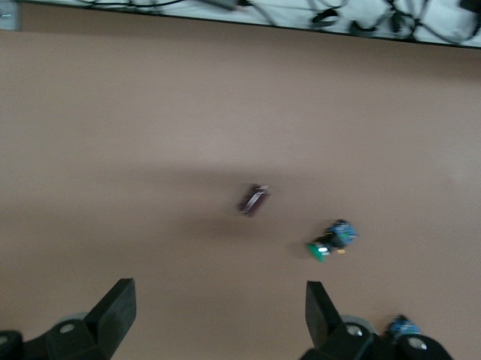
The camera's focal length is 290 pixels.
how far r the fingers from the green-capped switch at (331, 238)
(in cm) Approximately 37.2 cm.
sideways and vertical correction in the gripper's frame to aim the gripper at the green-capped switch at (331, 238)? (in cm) Right by 16.5 cm, down by 7.7 cm.
